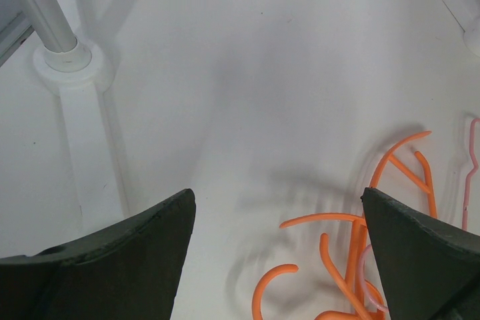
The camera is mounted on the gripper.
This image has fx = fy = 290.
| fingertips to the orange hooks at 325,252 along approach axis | 15 millimetres. |
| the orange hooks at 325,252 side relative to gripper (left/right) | Right. |
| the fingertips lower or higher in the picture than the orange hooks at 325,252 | Higher. |
